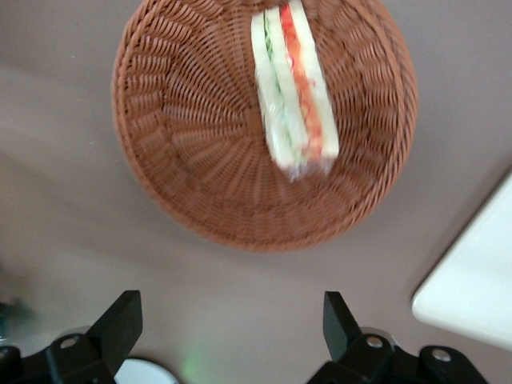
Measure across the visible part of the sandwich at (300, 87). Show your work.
Real size ~ 5.3 cm
Edge pixels: (259, 98), (324, 82)
Size in pixels = sqrt((324 - 259)**2 + (98 - 82)**2) = 67 px
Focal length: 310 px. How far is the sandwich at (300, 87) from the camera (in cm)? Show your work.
Depth = focal length * real size / size in pixels = 310 * 5.3 / 67 = 24.5 cm
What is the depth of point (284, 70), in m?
0.248
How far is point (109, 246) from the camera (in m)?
0.466
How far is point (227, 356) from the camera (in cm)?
55.7
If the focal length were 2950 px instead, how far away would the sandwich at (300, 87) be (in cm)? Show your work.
Depth = focal length * real size / size in pixels = 2950 * 5.3 / 67 = 233.4 cm
